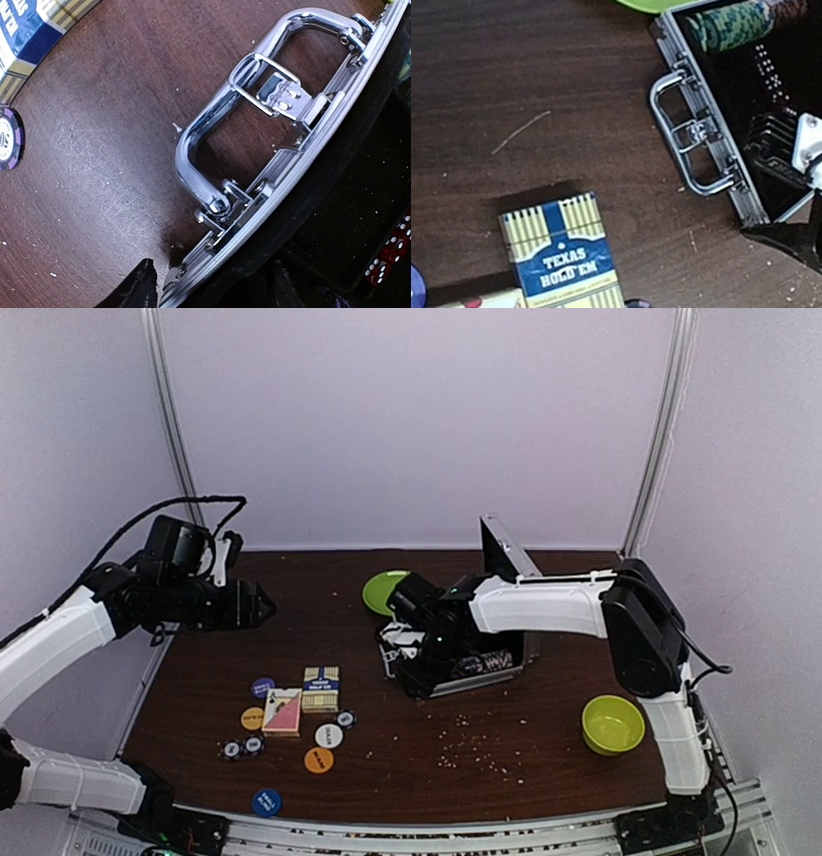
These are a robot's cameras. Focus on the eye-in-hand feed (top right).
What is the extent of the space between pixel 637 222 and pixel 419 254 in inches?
6.38

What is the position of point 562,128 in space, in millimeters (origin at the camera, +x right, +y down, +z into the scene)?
(-41, -19, 330)

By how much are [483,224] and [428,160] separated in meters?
0.06

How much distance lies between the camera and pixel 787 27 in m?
0.43

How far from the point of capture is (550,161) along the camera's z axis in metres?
0.32

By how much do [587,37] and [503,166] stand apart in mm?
130

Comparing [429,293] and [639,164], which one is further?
[639,164]

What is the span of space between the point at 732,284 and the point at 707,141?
0.411ft

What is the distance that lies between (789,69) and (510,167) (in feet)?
0.97

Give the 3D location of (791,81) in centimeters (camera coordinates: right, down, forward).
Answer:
(18.1, -7.0, 42.9)

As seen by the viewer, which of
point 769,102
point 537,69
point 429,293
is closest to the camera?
point 429,293

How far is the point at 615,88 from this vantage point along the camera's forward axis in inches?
14.13

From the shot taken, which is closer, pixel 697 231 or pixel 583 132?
pixel 583 132

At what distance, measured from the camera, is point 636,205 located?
1.127ft

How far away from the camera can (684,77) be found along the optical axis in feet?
1.19

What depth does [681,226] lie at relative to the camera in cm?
35.7

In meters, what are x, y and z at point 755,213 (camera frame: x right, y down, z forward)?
(0.118, 0.051, 0.364)

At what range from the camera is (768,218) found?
359 mm

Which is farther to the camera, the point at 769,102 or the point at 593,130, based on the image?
the point at 769,102

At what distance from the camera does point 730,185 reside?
1.193 feet

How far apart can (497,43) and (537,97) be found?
0.05m

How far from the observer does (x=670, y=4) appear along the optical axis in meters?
0.39

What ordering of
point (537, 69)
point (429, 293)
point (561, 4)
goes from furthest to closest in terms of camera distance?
point (561, 4) > point (537, 69) > point (429, 293)
